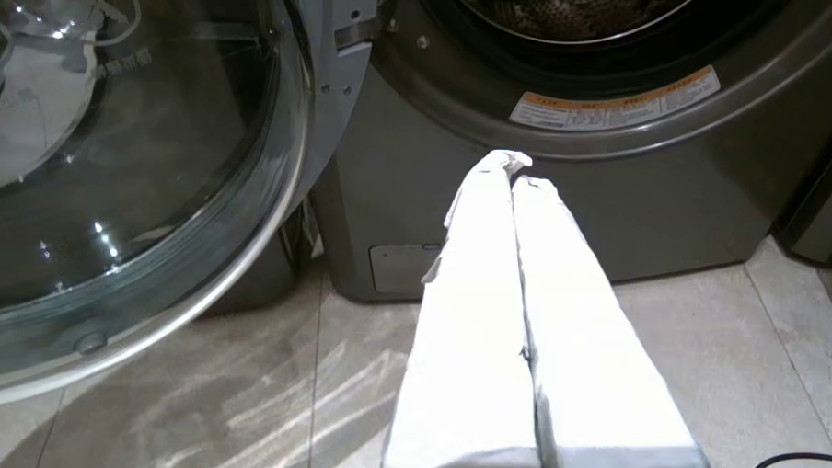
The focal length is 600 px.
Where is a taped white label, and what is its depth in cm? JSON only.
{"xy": [542, 112], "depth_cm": 63.9}
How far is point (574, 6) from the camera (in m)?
0.924
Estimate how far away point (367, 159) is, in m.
0.640
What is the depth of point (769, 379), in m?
0.786
